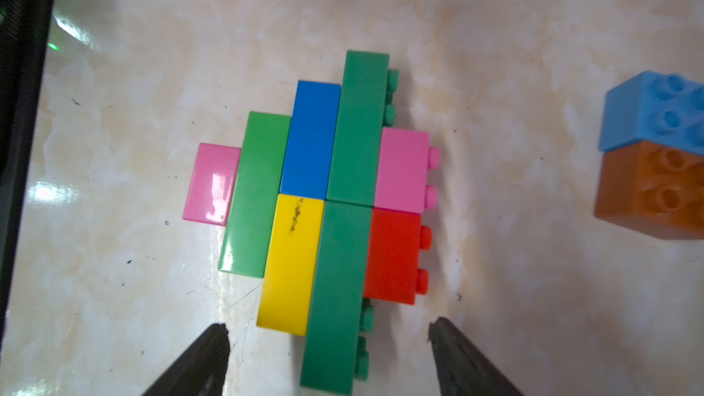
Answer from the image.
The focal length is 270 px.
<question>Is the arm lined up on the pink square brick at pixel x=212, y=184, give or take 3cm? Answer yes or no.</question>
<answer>No</answer>
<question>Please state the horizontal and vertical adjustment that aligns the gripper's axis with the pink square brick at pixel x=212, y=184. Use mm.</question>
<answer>50 to the left; 38 up</answer>
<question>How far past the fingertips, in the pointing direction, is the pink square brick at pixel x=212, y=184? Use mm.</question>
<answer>38</answer>
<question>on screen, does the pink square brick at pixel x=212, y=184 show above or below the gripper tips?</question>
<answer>Above</answer>
